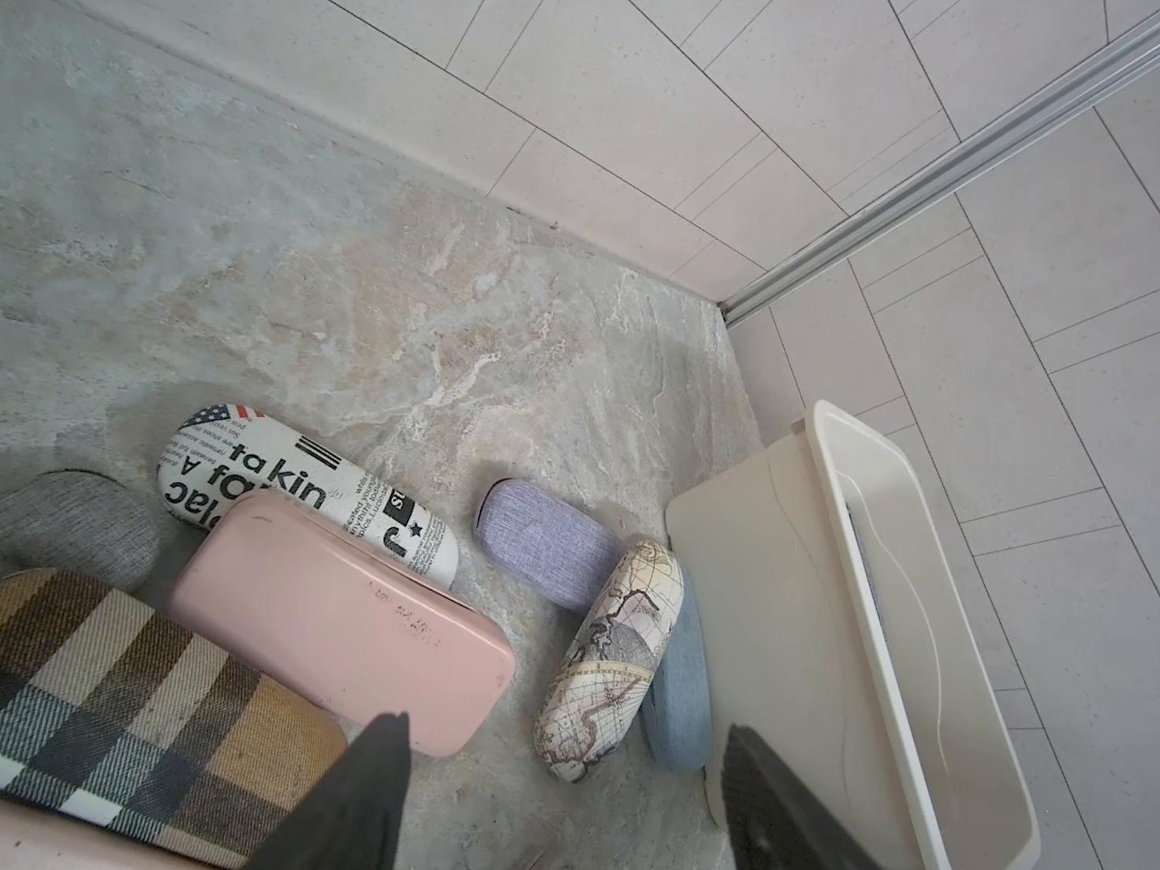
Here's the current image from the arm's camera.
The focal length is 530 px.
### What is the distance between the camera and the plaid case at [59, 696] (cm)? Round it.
The z-distance from the camera to the plaid case at [59, 696] is 17 cm.

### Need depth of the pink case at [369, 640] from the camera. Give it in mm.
Seen from the camera, the pink case at [369, 640] lies at a depth of 255 mm.

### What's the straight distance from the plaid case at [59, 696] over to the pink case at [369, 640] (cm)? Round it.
Measured in 3D, the distance from the plaid case at [59, 696] to the pink case at [369, 640] is 11 cm.

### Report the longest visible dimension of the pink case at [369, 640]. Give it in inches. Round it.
The actual length of the pink case at [369, 640] is close to 6 in.

